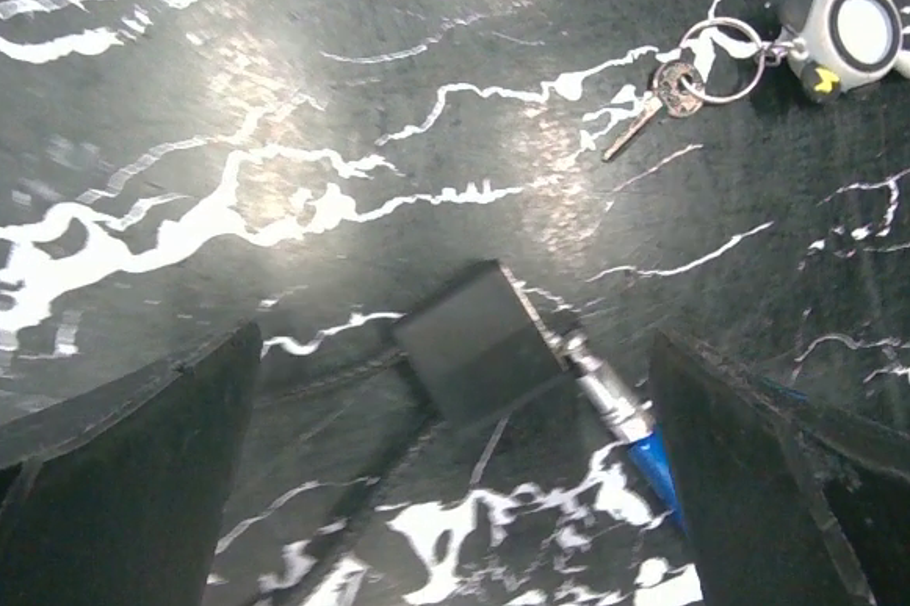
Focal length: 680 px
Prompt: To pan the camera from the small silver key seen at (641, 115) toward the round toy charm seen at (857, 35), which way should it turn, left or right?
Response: right

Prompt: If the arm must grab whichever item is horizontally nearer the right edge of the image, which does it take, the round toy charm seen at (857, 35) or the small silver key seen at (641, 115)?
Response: the round toy charm

